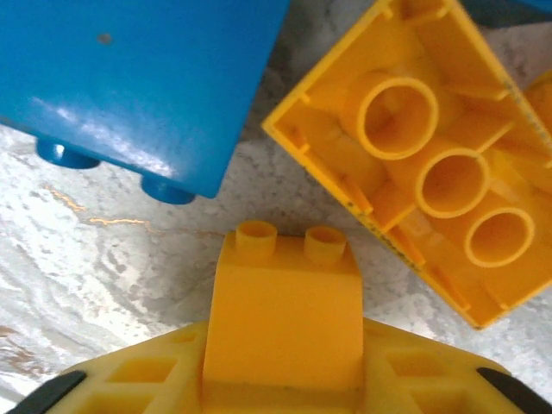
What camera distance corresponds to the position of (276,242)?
3.11 inches

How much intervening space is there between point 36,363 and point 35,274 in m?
0.034

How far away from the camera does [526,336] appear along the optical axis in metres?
0.104

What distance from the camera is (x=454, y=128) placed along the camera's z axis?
60 mm

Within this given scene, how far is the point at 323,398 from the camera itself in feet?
0.212

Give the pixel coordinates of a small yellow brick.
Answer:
(285, 319)

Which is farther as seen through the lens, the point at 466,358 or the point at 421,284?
the point at 421,284

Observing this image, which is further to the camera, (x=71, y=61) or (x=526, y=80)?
(x=526, y=80)

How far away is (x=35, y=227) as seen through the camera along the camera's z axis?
8.4 cm

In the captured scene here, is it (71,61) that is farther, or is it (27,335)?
(27,335)

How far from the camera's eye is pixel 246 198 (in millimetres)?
83

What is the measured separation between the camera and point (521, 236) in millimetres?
60

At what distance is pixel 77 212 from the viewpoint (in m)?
0.083

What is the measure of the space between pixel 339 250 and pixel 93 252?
0.208 ft

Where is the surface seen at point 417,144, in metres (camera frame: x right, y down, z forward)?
(0.021, -0.010, 0.051)

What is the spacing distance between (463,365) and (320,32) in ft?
0.234

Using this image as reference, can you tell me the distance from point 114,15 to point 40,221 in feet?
0.216

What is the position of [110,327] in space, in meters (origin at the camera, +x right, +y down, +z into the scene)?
(-0.049, 0.035, 0.098)
